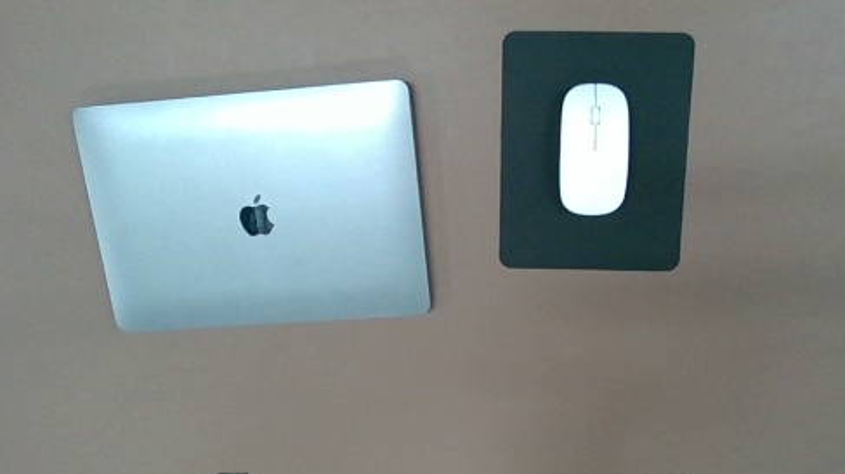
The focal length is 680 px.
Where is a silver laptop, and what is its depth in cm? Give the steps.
Location: (264, 207)
Endpoints: (96, 224), (418, 196)
Apparent size = √((418 − 96)² + (224 − 196)²) = 323 px
True size ≈ 30.4 cm
Distance = focal length × true size ÷ apparent size = 680 × 30.4 ÷ 323 = 64.0 cm
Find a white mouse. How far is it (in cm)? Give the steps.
Location: (596, 106)
Endpoints: (594, 84), (594, 214)
Apparent size = 214 − 84 = 130 px
True size ≈ 11.1 cm
Distance = focal length × true size ÷ apparent size = 680 × 11.1 ÷ 130 = 58.1 cm
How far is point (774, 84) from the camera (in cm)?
57.9
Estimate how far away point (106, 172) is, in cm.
61.1
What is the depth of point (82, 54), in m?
0.593
